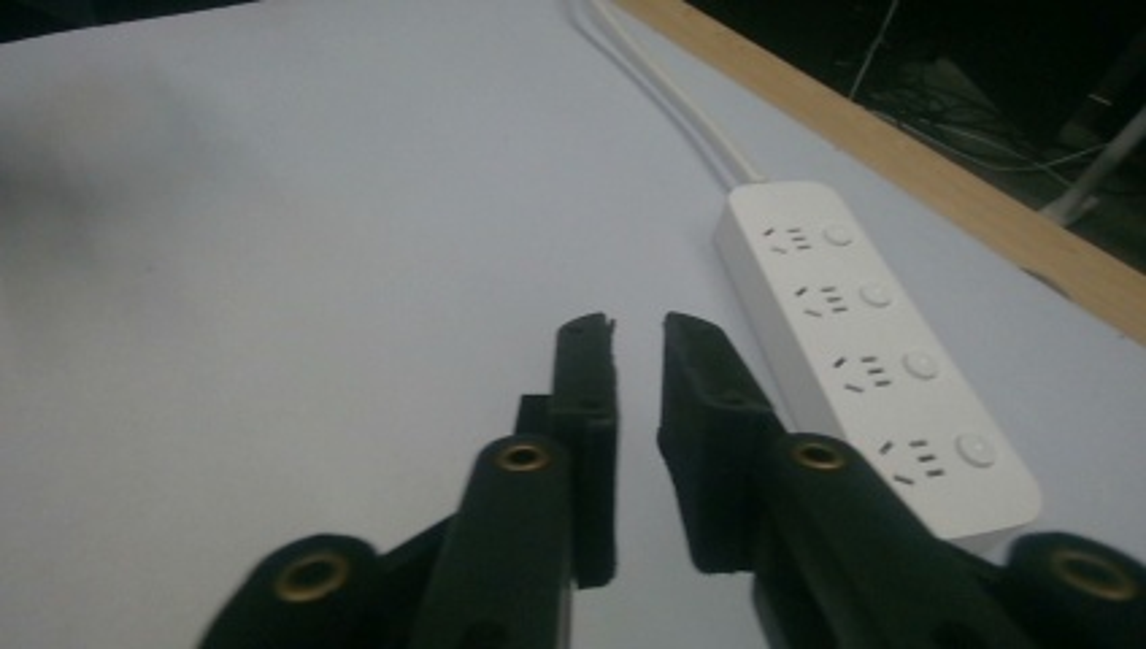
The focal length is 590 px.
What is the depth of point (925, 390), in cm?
24.8
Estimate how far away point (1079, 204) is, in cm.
123.2
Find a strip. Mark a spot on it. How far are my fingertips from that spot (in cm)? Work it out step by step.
Where the fingertips would meet: at (618, 358), depth ~ 11.2 cm
Strip: at (871, 352), depth ~ 25.8 cm
Ahead = object depth - fingertip depth = 25.8 - 11.2 = 14.6 cm
Right of the fingertips ~ 12.3 cm
Down from the fingertips ~ 0.6 cm
Distance = sqrt(ahead**2 + right**2 + down**2) = sqrt(14.6**2 + 12.3**2 + 0.6**2) = 19.1 cm
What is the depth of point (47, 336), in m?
0.27
